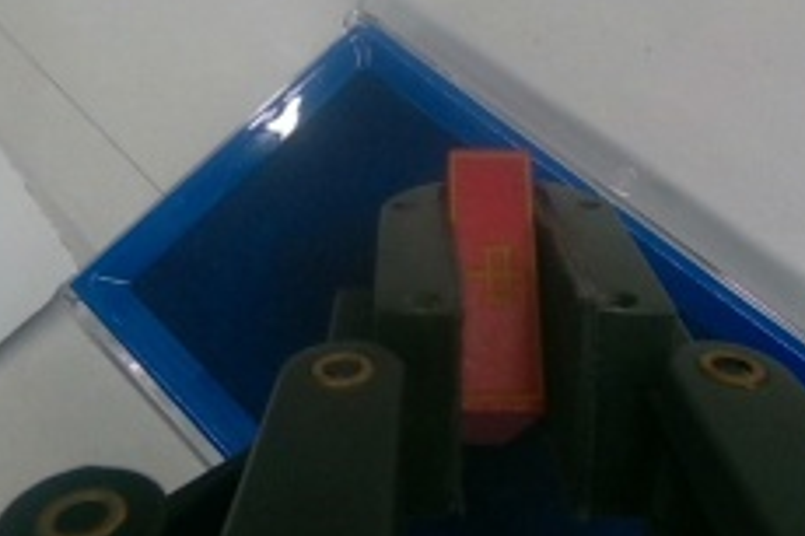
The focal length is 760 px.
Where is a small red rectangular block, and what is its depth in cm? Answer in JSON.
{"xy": [502, 397], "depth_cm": 8.8}
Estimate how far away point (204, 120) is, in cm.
18.0
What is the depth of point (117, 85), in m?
0.186
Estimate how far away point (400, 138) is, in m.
0.156
